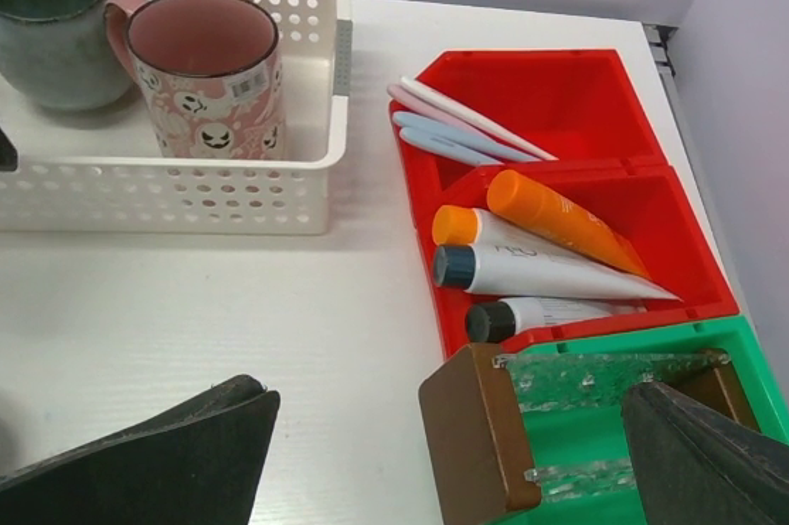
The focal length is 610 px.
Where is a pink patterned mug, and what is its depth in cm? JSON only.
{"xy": [193, 38], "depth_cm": 35.9}
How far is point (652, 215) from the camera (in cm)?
44.1
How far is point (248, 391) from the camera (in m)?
0.133
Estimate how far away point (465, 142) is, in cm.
45.3
